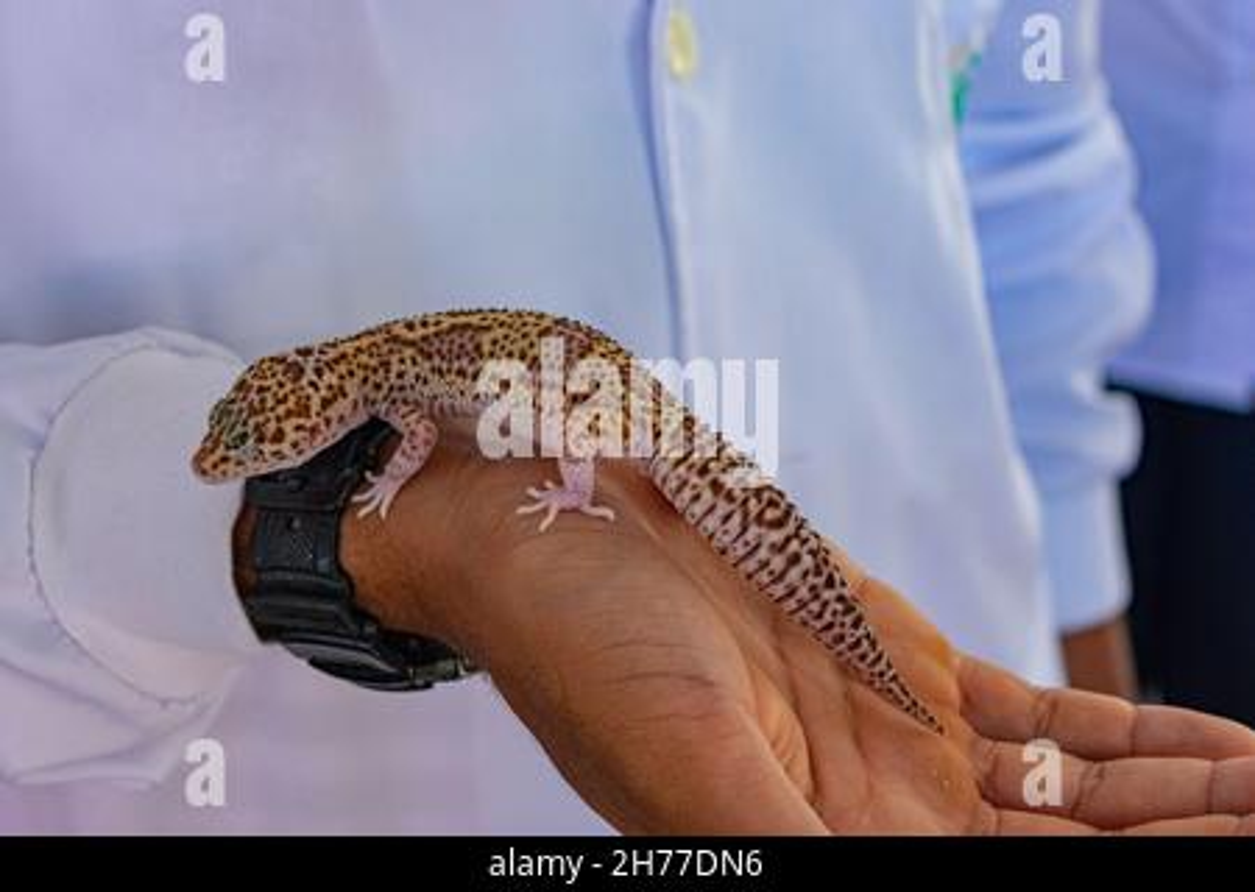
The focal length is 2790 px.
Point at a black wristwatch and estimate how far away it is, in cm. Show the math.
Position in the image: (319, 578)
Edge pixels: (285, 472), (377, 689)
Apparent size = √((377 - 285)² + (689 - 472)²) = 236 px
True size ≈ 5.3 cm
Depth = focal length · true size / apparent size = 2790 · 5.3 / 236 = 62.7 cm
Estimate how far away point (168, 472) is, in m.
0.638
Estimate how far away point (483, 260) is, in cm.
68.8
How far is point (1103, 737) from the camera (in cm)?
60.3
